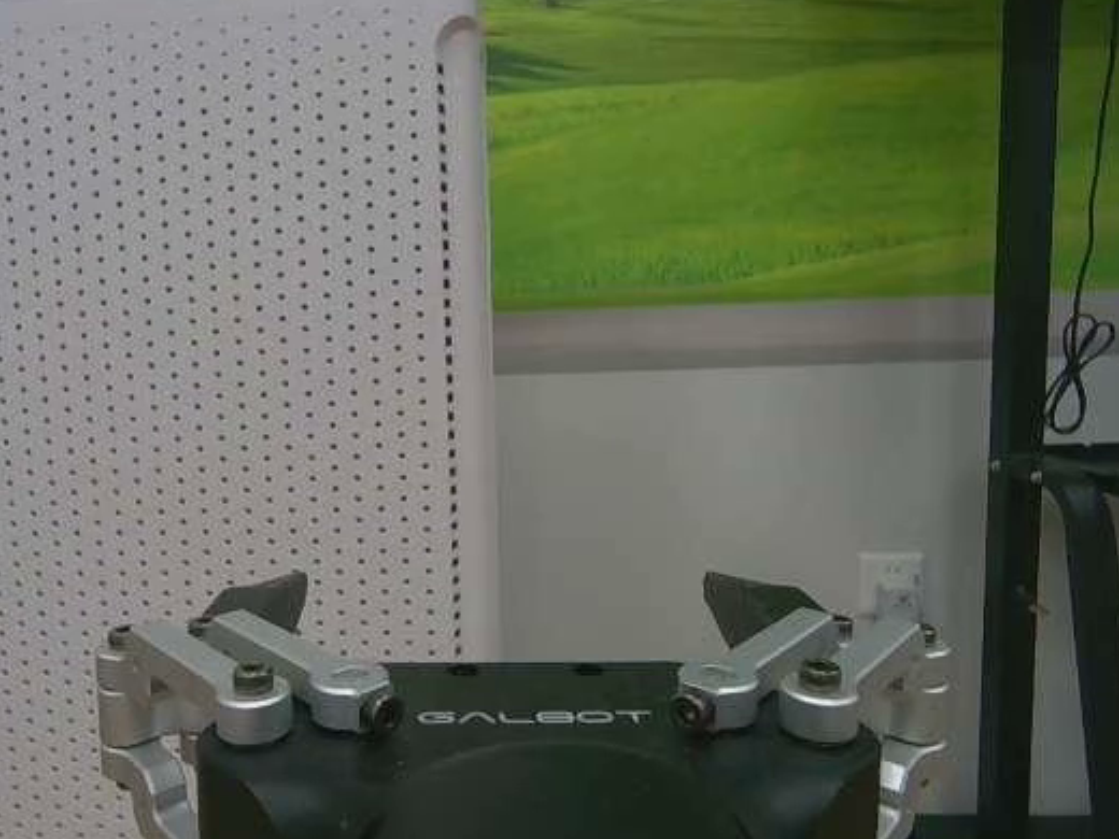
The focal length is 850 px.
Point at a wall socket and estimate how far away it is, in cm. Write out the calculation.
Position in the image: (894, 575)
Opposite edges: (859, 587), (922, 587)
Span in pixels = 922 - 859 = 63 px
Real span: about 7.9 cm
Depth = focal length * real span / span in pixels = 850 * 7.9 / 63 = 106.6 cm
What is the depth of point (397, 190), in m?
0.615
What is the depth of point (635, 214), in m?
1.105
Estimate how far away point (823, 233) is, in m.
1.091
